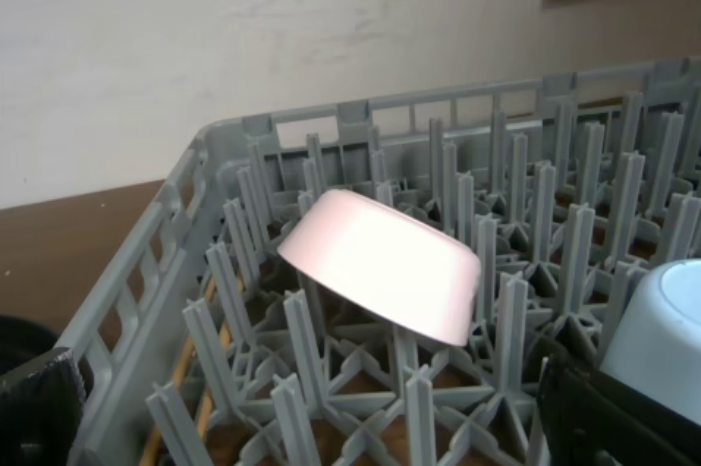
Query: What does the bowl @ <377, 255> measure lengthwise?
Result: approximately 0.103 m
